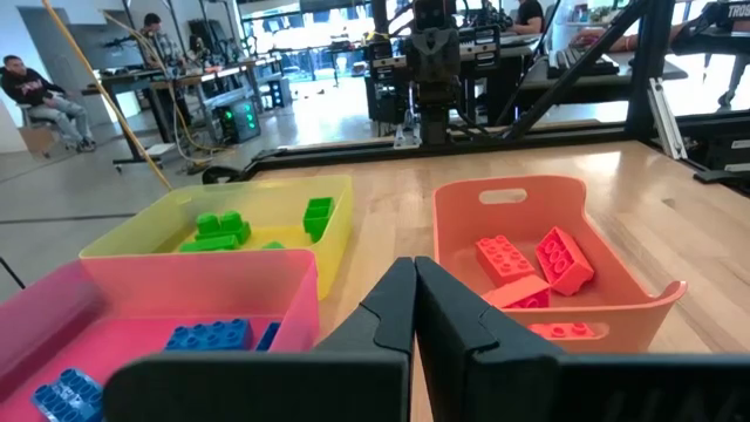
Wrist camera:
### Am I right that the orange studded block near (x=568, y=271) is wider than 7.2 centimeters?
nope

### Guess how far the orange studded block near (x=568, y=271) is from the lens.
31.3 centimeters

